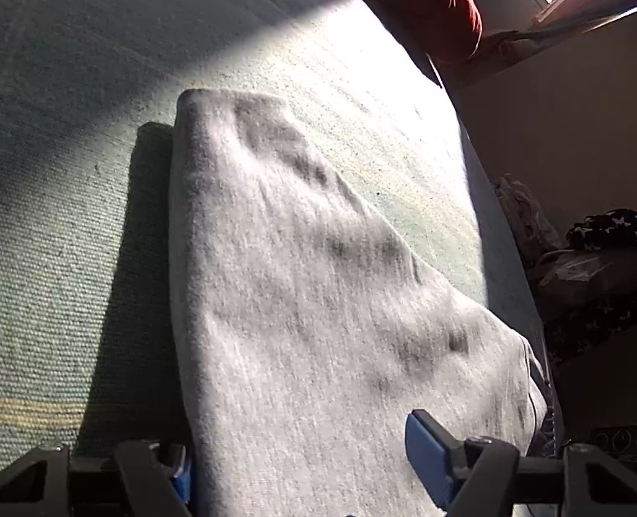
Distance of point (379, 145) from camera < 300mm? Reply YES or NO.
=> NO.
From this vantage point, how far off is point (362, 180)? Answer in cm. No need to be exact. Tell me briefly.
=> The camera sees point (362, 180) at a depth of 34cm.
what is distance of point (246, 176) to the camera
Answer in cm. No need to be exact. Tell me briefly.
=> In this image, the depth of point (246, 176) is roughly 18cm.
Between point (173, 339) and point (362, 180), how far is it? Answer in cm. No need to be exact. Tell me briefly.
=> The distance of point (362, 180) from point (173, 339) is about 23cm.
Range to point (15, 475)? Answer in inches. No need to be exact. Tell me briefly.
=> In camera coordinates, point (15, 475) has a depth of 3in.
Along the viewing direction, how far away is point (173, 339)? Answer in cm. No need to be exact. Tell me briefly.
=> Point (173, 339) has a depth from the camera of 15cm.
